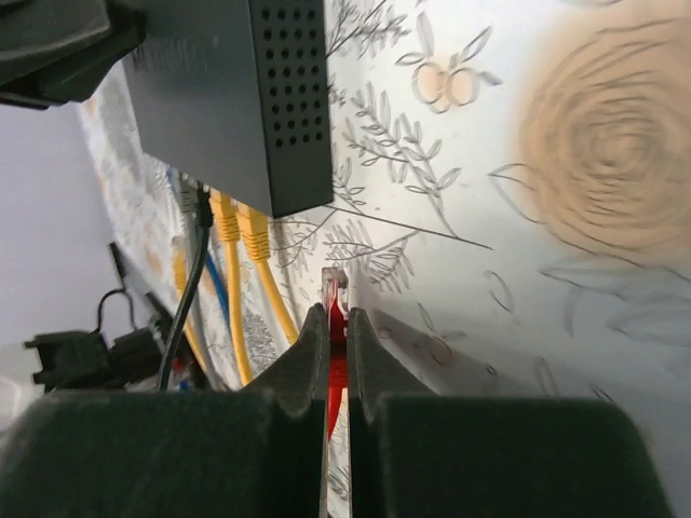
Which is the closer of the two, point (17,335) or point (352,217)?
Point (352,217).
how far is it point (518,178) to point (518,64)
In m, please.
0.02 meters.
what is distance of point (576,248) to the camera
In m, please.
0.09 meters.
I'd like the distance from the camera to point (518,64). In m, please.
0.08 meters.
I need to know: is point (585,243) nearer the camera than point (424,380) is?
Yes.
